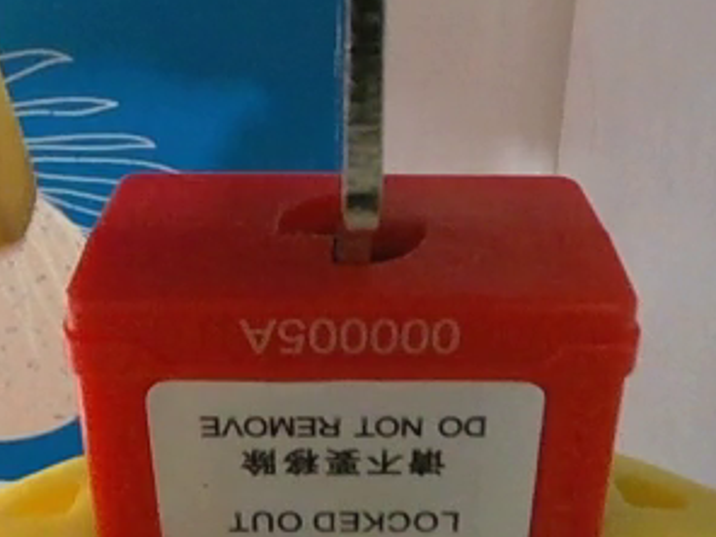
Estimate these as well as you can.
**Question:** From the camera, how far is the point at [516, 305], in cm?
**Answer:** 6.3

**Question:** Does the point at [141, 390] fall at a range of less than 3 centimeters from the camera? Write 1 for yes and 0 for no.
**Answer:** 0

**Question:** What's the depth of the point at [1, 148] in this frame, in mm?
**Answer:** 82

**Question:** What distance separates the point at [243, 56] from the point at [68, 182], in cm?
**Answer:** 13.6

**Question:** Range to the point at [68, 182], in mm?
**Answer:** 595

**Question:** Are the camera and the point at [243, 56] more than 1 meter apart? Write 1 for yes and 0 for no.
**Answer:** 0

